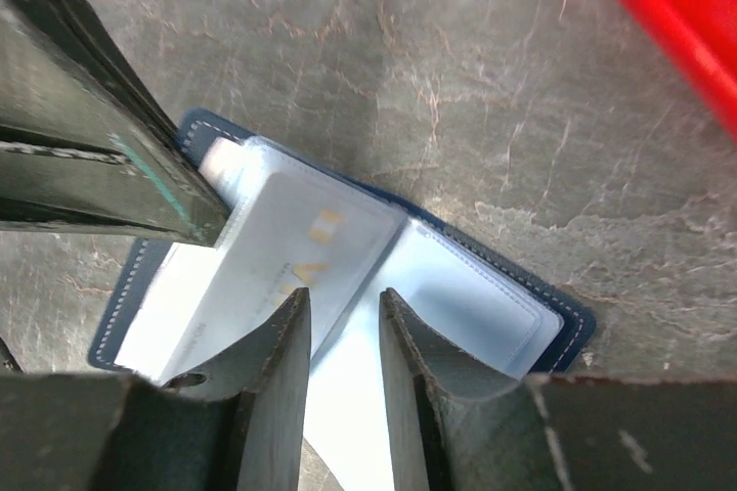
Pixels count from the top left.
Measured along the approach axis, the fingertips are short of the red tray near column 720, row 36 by 0.7 in.
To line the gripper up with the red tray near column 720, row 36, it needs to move 3.3 in right.
